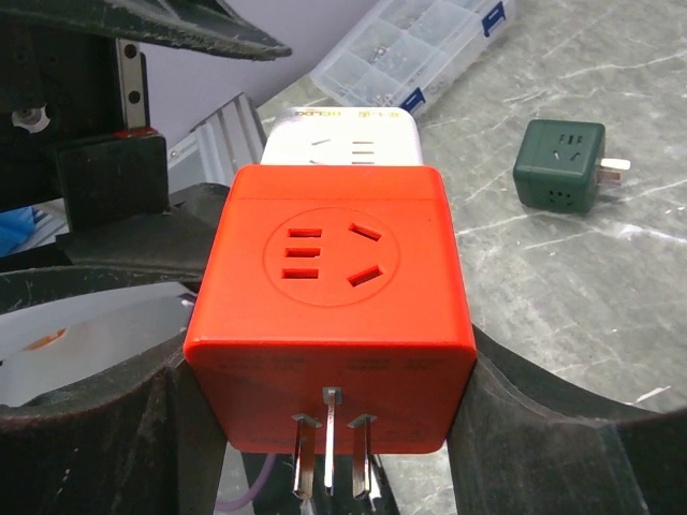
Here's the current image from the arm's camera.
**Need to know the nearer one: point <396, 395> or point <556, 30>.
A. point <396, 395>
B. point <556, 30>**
A. point <396, 395>

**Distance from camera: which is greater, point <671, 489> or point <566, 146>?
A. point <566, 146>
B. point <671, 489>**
A. point <566, 146>

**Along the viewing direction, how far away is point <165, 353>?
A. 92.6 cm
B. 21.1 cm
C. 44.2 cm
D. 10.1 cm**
D. 10.1 cm

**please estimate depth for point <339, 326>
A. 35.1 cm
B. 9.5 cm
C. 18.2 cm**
B. 9.5 cm

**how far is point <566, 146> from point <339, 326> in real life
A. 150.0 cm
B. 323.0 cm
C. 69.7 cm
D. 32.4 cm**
D. 32.4 cm

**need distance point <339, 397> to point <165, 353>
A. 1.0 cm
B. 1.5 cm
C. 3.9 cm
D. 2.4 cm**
C. 3.9 cm

